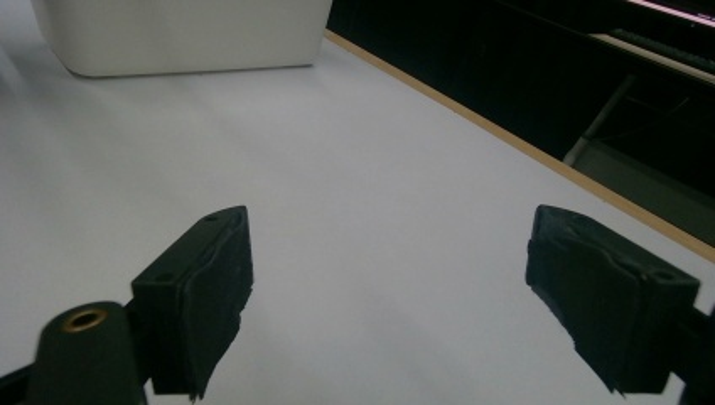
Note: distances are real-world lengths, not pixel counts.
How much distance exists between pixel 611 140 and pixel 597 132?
0.443 ft

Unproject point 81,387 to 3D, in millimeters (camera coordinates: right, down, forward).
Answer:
(-35, 24, 47)

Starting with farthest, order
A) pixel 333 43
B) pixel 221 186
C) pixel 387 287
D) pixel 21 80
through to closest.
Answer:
pixel 333 43, pixel 21 80, pixel 221 186, pixel 387 287

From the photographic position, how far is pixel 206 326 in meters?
0.070

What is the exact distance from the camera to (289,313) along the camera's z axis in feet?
0.615

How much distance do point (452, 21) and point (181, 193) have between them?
152.1 cm

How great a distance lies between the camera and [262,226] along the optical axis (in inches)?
9.01

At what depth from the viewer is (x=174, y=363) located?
0.212 feet

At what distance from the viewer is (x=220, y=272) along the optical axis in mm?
76

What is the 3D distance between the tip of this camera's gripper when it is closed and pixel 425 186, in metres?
0.211

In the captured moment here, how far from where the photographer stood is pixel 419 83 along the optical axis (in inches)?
23.35

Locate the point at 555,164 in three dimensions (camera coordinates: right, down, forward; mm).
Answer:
(264, -50, 484)

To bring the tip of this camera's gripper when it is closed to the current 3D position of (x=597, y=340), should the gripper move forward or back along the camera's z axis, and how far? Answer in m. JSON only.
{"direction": "back", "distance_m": 0.039}

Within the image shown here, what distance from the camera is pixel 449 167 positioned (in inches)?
13.90

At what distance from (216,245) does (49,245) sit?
164 millimetres

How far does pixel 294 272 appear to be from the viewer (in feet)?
0.684

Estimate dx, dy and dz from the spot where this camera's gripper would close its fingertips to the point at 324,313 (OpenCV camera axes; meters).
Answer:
(-0.026, 0.052, 0.080)

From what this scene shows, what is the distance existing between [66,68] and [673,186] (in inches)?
72.17

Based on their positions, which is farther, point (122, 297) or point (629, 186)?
point (629, 186)

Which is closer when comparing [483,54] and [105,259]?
[105,259]

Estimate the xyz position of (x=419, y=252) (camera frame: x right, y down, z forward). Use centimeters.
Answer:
(4.2, 3.4, 24.8)

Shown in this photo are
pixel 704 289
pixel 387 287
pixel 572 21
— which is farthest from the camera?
pixel 572 21

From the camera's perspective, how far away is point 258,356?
0.166 m

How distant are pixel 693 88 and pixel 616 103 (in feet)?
2.107

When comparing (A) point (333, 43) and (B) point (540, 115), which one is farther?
(B) point (540, 115)

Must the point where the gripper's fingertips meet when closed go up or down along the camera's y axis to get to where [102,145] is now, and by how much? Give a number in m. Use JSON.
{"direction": "up", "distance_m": 0.045}

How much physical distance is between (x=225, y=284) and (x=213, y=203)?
17.0 cm
